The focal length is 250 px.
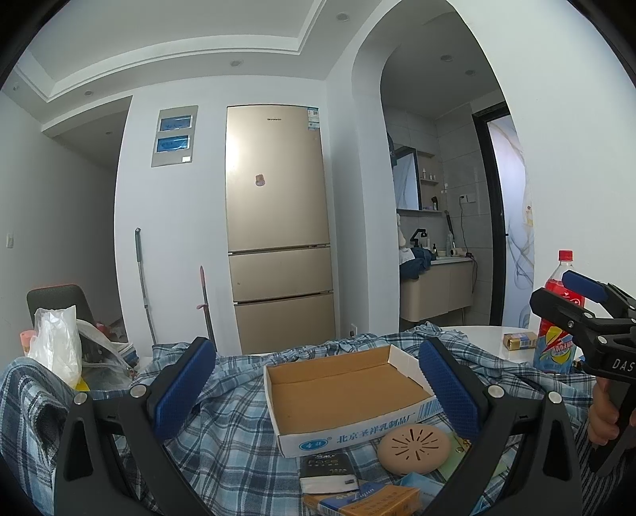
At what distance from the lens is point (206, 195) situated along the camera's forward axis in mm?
1521

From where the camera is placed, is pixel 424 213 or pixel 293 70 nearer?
pixel 293 70

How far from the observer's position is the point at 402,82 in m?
1.523

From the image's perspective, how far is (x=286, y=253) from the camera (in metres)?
1.218

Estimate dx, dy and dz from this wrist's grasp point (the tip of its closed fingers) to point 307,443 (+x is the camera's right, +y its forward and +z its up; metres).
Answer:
(-0.011, 0.082, -0.155)

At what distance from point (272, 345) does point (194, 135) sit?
1.559 metres

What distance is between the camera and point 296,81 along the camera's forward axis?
164.6cm

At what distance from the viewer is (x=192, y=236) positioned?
4.957ft

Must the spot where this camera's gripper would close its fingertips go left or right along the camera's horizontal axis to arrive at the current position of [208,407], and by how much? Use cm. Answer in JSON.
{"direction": "left", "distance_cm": 16.1}

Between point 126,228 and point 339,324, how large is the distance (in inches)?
71.62

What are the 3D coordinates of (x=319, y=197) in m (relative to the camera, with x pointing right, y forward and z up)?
(0.006, 1.250, 0.368)

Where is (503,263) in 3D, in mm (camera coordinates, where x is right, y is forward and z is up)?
(1561, 1633, 37)

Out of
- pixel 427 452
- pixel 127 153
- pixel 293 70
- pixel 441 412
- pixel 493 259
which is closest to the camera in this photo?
pixel 427 452

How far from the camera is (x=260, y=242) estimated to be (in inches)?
46.26

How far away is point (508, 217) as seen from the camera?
5.064 ft

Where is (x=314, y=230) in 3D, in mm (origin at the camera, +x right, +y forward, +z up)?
(-19, 1253, 193)

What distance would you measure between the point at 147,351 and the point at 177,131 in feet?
5.462

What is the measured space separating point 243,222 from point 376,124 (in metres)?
1.093

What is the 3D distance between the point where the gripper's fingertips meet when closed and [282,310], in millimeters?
1128

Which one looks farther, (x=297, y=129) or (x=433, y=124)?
(x=433, y=124)

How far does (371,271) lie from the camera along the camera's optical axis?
146.2cm

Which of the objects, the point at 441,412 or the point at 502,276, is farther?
the point at 502,276

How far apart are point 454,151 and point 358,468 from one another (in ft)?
8.416

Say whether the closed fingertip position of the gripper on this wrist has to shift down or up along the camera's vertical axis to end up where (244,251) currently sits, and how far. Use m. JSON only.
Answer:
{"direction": "up", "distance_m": 0.112}

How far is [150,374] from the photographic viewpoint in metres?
0.322

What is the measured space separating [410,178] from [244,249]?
170.7 cm

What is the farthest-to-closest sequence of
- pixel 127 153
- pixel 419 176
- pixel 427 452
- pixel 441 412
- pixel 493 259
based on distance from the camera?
pixel 419 176 → pixel 493 259 → pixel 127 153 → pixel 441 412 → pixel 427 452
